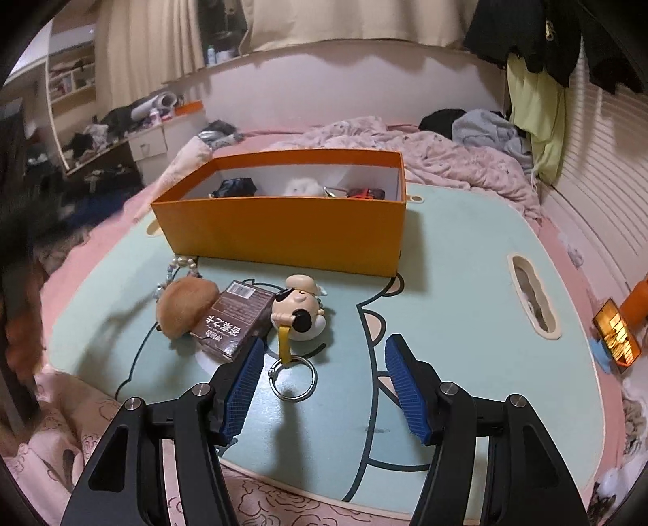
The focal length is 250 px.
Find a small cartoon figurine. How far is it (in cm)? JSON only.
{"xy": [298, 318], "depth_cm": 13.3}
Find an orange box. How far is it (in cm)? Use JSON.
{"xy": [340, 234], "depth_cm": 18.3}
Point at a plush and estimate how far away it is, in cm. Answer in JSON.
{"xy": [187, 298], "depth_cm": 16.0}
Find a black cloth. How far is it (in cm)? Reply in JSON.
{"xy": [440, 121], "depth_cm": 94.9}
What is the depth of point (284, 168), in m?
0.28
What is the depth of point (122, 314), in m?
0.19
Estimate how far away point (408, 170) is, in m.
0.66
